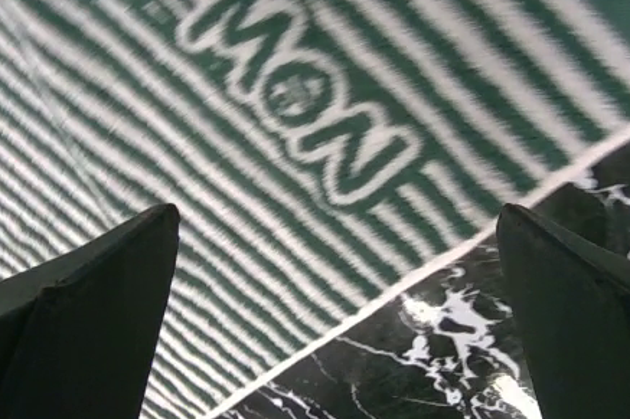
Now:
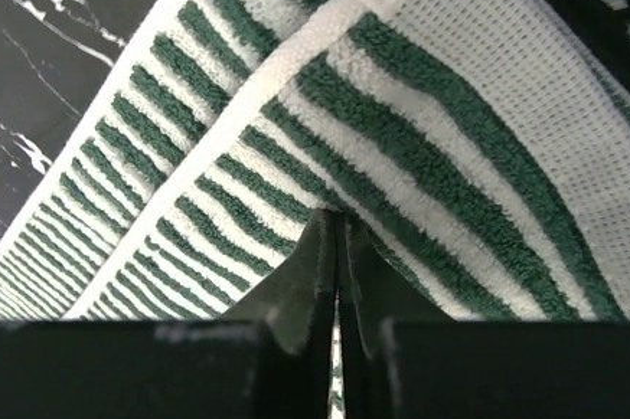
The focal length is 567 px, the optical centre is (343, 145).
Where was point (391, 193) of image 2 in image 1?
out of view
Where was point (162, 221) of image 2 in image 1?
out of view
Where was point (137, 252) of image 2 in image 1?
out of view
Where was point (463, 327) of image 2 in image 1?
on the gripper
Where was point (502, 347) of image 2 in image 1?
on the gripper
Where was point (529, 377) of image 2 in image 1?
on the gripper
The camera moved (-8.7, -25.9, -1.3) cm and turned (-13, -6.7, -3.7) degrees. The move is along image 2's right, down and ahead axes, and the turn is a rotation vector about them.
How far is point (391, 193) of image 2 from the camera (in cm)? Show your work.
Match in image 1: out of view, so can't triangulate
Depth by eye ≈ 13.3 cm
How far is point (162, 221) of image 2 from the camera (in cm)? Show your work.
Match in image 1: out of view, so can't triangulate
Depth by eye ≈ 19.6 cm
